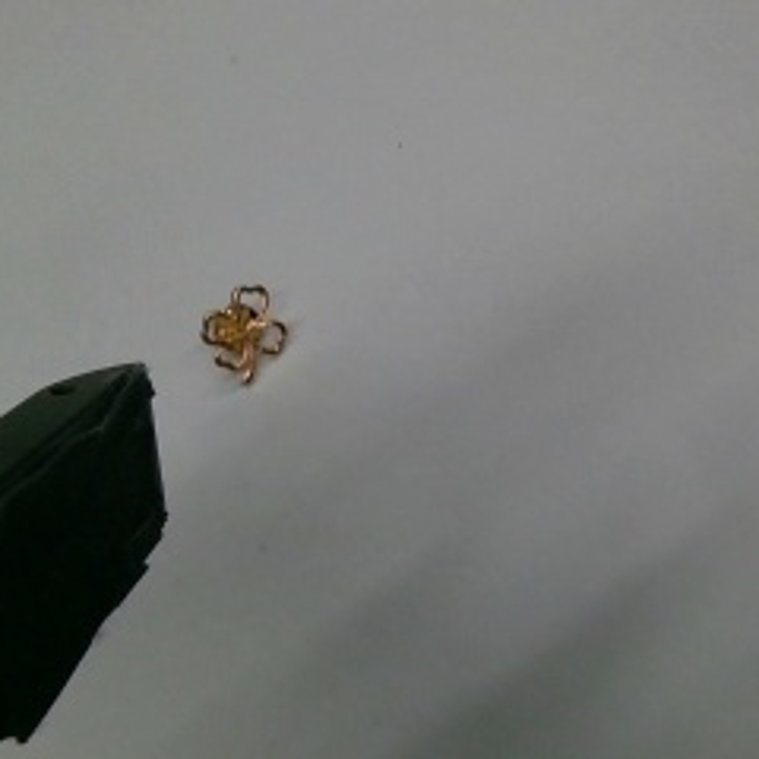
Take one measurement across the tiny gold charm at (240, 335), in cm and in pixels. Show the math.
Real span ≈ 1.6 cm
Edge pixels: (215, 361), (267, 309)
Span in pixels = √((267 − 215)² + (361 − 309)²) = 74 px
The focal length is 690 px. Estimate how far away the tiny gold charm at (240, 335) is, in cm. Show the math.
Distance = focal length × real span / span in pixels = 690 × 1.6 / 74 = 14.9 cm
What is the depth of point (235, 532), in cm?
13.9
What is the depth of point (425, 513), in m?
0.14
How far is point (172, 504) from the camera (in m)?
0.14
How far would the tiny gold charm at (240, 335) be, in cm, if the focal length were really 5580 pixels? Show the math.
Distance = focal length × real span / span in pixels = 5580 × 1.6 / 74 = 120.6 cm
